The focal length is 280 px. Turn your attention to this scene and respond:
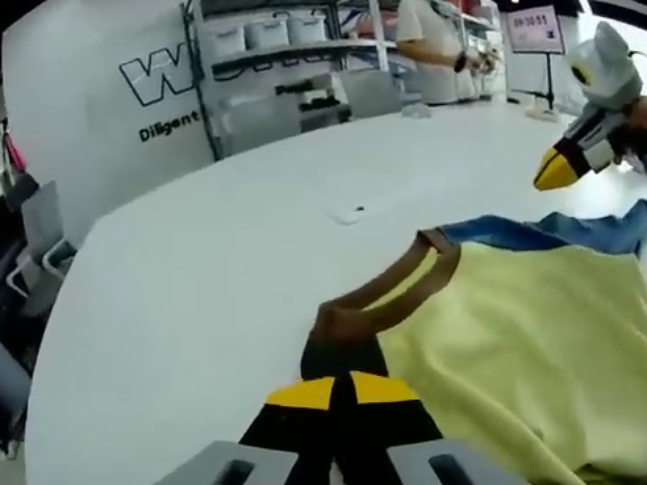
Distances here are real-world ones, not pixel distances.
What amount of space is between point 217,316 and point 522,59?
5218 millimetres

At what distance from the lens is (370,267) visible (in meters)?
0.251

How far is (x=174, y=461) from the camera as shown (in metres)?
0.116

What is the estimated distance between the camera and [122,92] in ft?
5.178

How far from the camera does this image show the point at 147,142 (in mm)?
1880

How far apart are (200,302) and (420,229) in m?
0.239

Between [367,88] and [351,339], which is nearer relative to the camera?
[351,339]

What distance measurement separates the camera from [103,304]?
0.271 metres

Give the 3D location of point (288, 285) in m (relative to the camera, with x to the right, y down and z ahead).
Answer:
(-0.031, 0.039, 0.249)

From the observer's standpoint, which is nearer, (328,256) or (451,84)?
(328,256)

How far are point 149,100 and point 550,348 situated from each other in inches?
101.91

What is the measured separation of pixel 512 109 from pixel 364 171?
1.279m

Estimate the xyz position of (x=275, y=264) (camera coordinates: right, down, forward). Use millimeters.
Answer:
(-49, 22, 280)

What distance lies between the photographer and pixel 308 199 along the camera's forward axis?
0.406 metres

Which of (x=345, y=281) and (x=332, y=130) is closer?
(x=345, y=281)

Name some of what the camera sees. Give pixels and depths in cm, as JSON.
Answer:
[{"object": "white table", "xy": [204, 304], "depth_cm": 24.5}]

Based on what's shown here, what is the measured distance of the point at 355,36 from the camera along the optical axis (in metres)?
2.015

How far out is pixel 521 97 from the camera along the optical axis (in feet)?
4.646
